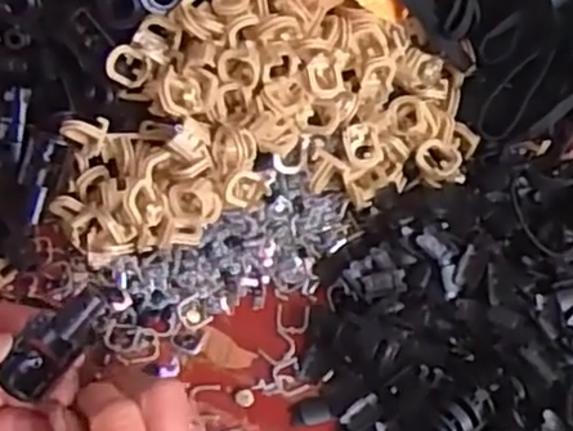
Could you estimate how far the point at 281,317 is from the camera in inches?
17.82

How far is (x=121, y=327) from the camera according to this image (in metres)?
0.44

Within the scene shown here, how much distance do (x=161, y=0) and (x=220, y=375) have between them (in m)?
0.22

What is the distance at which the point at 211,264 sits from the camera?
44.7 cm

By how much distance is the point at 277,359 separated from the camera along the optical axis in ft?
1.45

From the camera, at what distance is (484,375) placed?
416 mm

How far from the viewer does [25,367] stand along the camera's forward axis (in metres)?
0.35

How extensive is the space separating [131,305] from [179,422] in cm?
13.0

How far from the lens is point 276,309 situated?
0.46 meters

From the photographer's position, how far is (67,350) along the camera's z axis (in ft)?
1.11

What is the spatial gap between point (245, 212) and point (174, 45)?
0.364ft

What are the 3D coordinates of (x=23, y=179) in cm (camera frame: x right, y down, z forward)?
(-15.4, -2.1, 45.4)

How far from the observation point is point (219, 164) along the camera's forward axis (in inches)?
17.53

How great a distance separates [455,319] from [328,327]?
7.2 centimetres

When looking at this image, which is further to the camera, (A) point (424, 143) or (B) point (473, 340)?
(A) point (424, 143)

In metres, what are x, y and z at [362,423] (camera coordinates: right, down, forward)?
(0.042, 0.114, 0.422)

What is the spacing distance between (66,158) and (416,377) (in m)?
0.24

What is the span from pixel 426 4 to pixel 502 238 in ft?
0.50

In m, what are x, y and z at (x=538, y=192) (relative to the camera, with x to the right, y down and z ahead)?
(0.155, -0.014, 0.468)
